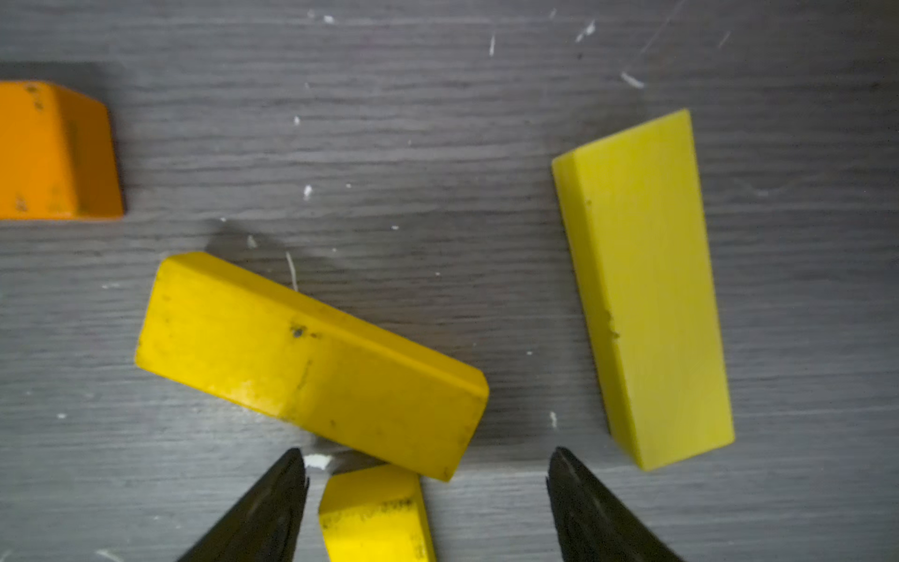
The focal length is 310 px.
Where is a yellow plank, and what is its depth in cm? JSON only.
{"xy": [625, 180], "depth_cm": 7.7}
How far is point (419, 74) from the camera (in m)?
0.084
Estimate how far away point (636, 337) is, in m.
0.084
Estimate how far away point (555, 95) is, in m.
0.086
